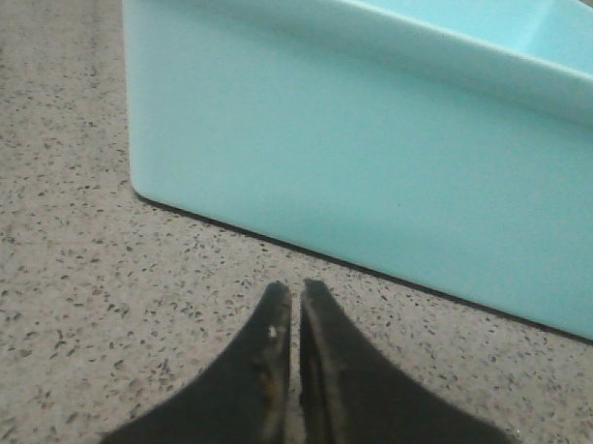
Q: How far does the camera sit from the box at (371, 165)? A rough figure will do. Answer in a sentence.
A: The box at (371, 165) sits about 0.17 m away.
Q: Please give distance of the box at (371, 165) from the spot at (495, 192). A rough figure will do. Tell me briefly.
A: Around 0.04 m.
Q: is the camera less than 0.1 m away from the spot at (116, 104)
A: No
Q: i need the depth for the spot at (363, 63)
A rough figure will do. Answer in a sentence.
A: It's about 0.14 m away.
